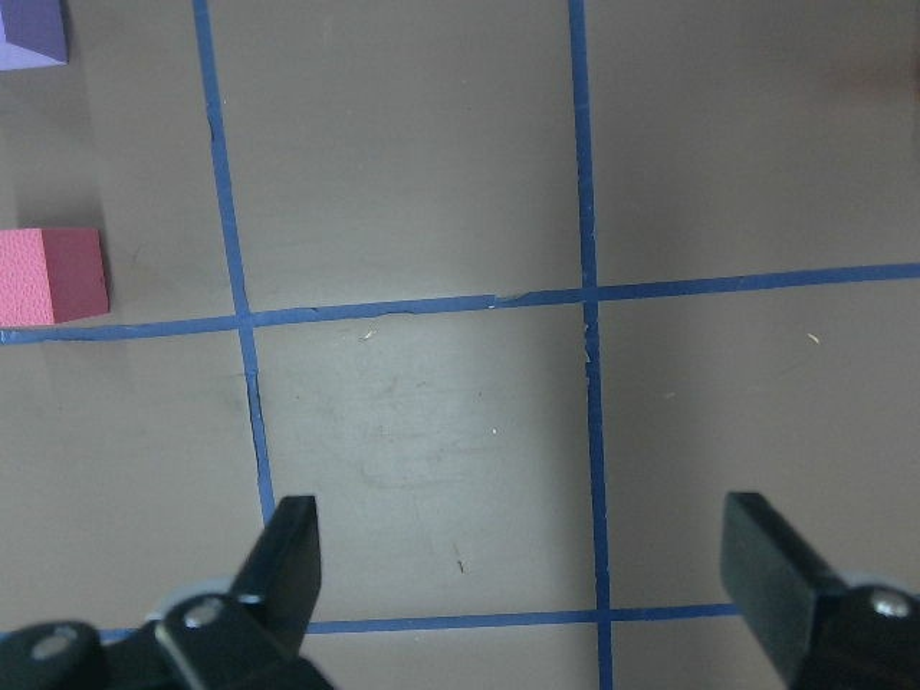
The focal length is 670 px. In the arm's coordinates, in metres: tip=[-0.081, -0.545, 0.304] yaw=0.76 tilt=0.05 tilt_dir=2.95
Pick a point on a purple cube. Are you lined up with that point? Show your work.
Purple cube: pixel (33, 42)
Spot straight below the gripper: (514, 327)
Gap right in the picture ~ -0.293 m
Gap up in the picture ~ 0.186 m
Picture right, in the arm's axes = (cos(yaw), sin(yaw)) = (cos(0.76), sin(0.76)) = (0.725, 0.689)
Picture up, in the arm's axes = (-sin(yaw), cos(yaw)) = (-0.689, 0.725)
Move = gap right * picture right + gap up * picture up = -0.293 * (0.725, 0.689) + 0.186 * (-0.689, 0.725) = (-0.341, -0.067) m
Target = tip + move = (-0.081, -0.545) + (-0.341, -0.067) = (-0.422, -0.612) m
Length of the move = sqrt((-0.341)**2 + (-0.067)**2) = 0.348 m
Lined up (within 0.02 m)? 0.348 >= 0.02, so no
